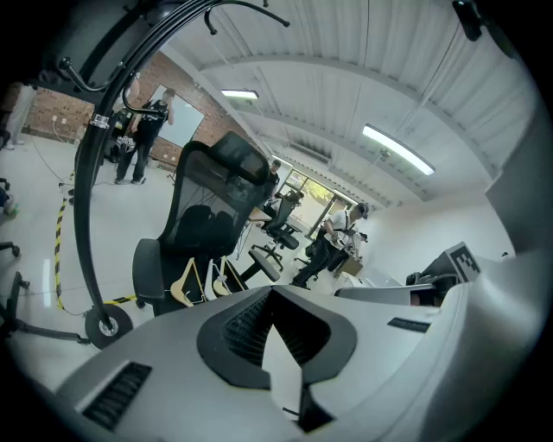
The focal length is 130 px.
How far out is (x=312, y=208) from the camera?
4944 millimetres

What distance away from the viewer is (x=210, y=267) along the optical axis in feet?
2.19

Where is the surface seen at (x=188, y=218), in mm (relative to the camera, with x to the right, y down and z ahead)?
(-420, 4, 577)

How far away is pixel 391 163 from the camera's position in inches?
86.02

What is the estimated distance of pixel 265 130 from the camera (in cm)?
427.1

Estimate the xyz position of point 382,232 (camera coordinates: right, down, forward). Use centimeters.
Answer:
(366.4, 49.8, 368.2)

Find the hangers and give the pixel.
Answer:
(197, 280)

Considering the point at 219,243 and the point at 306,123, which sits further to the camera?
the point at 306,123

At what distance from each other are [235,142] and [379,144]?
289.9 centimetres

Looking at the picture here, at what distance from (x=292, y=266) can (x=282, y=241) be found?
100.2 centimetres

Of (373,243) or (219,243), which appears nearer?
(219,243)

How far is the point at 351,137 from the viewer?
238.3 cm

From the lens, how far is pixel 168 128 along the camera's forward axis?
1821 mm

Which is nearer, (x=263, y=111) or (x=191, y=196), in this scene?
(x=191, y=196)

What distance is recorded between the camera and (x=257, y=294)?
0.09 m

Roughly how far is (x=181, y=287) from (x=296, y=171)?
526.1 cm

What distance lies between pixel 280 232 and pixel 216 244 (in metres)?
1.39

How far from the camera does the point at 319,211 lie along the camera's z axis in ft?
15.99
